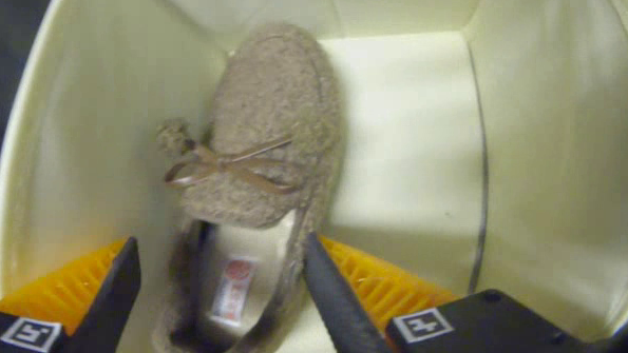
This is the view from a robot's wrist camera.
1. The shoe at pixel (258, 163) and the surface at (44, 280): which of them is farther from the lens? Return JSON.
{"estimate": "shoe at pixel (258, 163)"}
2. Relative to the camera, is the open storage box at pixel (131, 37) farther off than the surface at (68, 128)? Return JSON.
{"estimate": true}
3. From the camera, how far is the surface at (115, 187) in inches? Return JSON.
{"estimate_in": 5.7}
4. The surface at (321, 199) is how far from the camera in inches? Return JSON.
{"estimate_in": 6.9}
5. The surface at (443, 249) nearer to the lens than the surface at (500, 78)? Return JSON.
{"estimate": false}
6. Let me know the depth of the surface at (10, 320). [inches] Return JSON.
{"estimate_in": 2.2}
